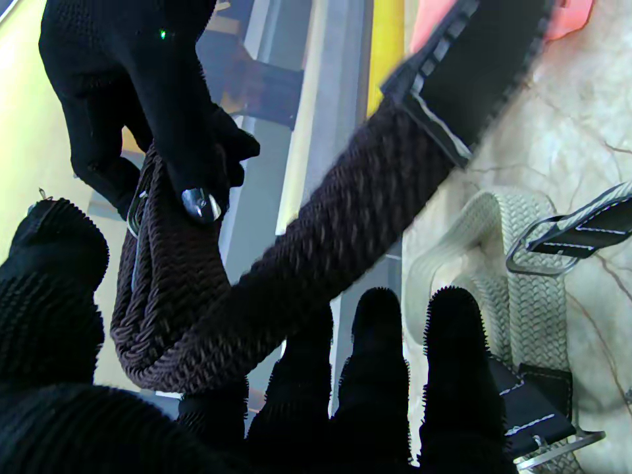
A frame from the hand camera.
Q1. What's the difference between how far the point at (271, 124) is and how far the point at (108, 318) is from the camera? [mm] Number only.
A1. 161

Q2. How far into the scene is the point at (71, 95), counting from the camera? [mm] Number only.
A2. 154

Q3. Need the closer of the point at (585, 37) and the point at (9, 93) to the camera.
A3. point at (585, 37)

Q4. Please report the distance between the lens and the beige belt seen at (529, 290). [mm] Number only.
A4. 222

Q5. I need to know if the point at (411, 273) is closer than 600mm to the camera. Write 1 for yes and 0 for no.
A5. 1

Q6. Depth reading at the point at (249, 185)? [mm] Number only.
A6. 490

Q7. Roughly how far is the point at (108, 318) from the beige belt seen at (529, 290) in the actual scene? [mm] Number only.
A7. 390

